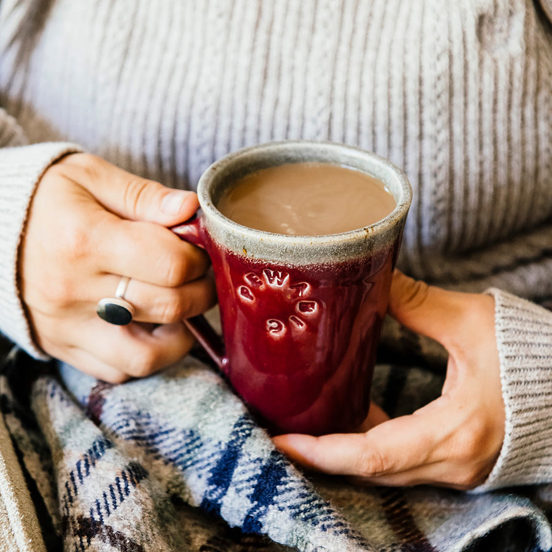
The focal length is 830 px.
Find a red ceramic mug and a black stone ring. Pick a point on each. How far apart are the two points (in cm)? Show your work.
Red ceramic mug: at (297, 295), depth ≈ 32.0 cm
Black stone ring: at (116, 306), depth ≈ 35.9 cm
Offset in the image plane ≈ 7.8 cm
Depth offset = 35.9 - 32.0 = 3.9 cm
Distance = sqrt(offset in the image plane^2 + depth offset^2) = sqrt(7.8^2 + 3.9^2) = 8.7 cm
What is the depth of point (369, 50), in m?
0.431
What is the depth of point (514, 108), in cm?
43.6
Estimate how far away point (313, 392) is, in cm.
35.6
